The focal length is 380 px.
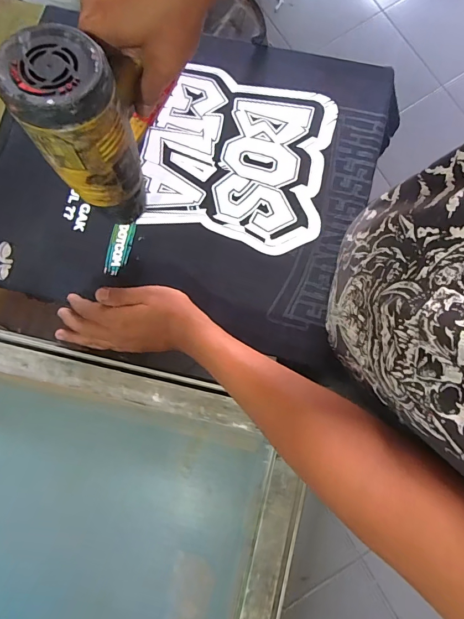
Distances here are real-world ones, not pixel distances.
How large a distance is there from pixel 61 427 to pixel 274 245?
33.1 cm

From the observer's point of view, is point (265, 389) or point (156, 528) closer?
point (265, 389)

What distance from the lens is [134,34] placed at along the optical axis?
0.247 metres

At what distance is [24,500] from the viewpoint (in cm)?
48.4

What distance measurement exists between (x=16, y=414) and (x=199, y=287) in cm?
25.7

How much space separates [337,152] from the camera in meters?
0.461

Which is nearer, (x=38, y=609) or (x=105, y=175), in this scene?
(x=105, y=175)

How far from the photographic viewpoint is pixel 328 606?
1453 millimetres

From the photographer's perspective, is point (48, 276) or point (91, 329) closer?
point (91, 329)

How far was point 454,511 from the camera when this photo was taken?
23.7cm

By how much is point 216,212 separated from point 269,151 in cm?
10.6

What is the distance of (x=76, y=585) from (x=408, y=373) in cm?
43.0

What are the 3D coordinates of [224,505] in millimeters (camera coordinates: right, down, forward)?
(-6, 217, 476)

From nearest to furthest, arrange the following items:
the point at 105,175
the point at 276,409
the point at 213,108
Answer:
the point at 105,175 → the point at 276,409 → the point at 213,108

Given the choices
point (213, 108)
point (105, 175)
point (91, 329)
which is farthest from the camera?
point (213, 108)

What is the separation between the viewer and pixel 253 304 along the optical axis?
476 millimetres

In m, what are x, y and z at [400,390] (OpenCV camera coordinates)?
(0.124, 0.057, 0.283)

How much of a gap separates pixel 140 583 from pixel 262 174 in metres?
0.487

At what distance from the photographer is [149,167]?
491mm

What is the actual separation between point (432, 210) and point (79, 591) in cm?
52.5

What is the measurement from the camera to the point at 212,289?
48.7cm

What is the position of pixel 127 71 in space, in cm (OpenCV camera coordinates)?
(-8.2, -18.7, 28.1)

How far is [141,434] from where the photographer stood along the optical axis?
47.9cm
